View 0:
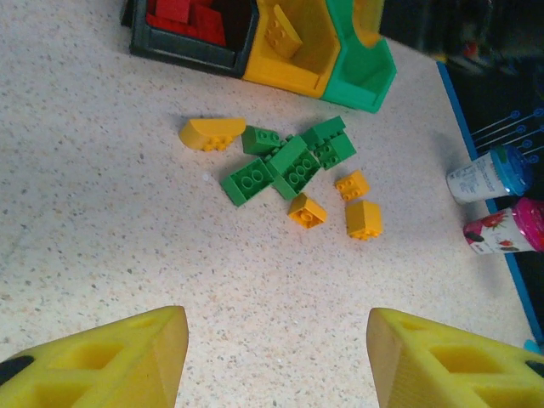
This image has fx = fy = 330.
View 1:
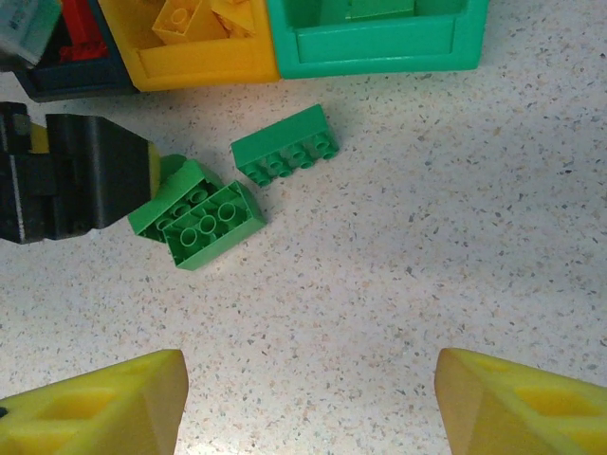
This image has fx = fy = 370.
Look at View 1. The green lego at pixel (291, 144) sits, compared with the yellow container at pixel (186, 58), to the right in the photo.
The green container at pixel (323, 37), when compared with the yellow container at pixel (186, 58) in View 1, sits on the right.
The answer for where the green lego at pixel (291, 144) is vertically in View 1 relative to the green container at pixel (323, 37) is down.
